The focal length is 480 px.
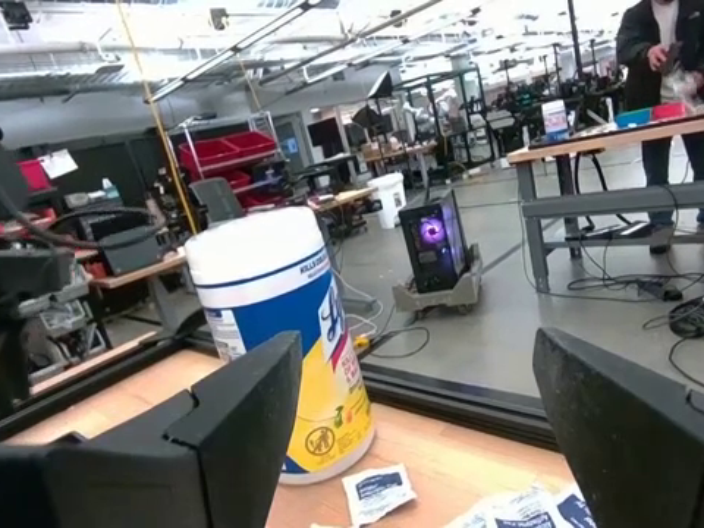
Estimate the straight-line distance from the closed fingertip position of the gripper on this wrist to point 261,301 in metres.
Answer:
0.244

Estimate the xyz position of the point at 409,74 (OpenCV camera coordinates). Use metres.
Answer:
(0.624, -2.037, 5.075)

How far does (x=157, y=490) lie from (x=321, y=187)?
3.715 metres

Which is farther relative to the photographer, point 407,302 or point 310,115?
point 310,115

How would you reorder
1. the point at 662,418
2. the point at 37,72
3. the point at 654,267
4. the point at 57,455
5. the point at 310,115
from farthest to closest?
the point at 310,115, the point at 37,72, the point at 654,267, the point at 662,418, the point at 57,455

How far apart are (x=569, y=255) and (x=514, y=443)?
289.7cm

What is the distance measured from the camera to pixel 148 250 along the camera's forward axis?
2110 millimetres

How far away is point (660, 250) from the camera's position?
2733 millimetres

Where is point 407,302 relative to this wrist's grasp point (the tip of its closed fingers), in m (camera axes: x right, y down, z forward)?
(0.307, 0.207, 2.650)

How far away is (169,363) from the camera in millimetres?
763

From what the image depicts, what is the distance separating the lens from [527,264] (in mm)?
3102

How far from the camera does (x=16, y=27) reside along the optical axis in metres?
3.031

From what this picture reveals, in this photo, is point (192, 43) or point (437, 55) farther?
point (437, 55)

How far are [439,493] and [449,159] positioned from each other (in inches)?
187.68

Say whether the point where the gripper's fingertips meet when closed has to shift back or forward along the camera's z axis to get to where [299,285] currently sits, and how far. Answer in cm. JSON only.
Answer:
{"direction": "forward", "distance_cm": 23.6}

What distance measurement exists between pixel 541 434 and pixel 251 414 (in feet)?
1.162

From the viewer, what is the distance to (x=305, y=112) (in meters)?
4.834

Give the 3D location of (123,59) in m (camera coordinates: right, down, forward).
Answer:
(-1.793, -1.611, 3.785)

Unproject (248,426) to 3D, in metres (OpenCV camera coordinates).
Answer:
(-0.016, 0.025, 0.073)

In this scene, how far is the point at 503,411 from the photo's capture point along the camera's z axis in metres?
0.393

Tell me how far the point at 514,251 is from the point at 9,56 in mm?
3847

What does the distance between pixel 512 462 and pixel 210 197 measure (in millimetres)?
3007

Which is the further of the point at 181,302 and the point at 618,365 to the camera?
the point at 181,302

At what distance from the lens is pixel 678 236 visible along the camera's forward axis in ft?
7.807

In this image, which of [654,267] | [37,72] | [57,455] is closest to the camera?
[57,455]

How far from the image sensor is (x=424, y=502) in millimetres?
349

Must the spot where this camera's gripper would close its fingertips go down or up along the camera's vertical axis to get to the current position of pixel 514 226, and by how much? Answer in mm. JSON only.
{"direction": "up", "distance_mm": 326}
